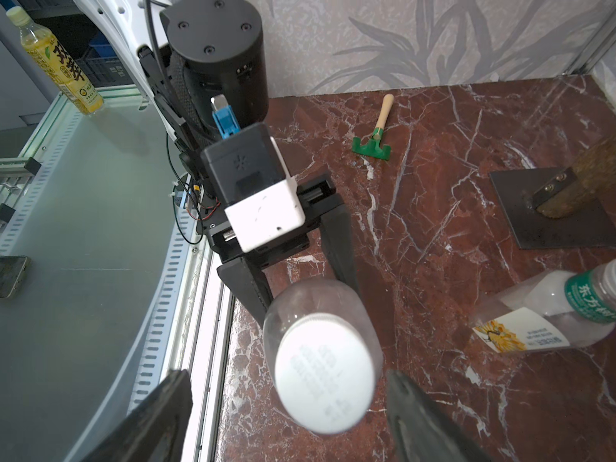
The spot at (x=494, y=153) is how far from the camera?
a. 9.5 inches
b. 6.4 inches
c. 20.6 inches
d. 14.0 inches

c. 20.6 inches

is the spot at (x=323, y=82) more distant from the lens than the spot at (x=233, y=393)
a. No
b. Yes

b. Yes

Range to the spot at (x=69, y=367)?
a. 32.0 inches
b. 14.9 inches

b. 14.9 inches

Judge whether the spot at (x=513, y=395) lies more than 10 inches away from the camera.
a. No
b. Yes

b. Yes

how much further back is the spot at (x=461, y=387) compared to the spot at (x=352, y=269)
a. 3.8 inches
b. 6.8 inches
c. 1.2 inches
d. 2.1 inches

b. 6.8 inches

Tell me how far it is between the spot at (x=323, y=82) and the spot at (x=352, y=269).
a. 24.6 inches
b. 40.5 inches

a. 24.6 inches

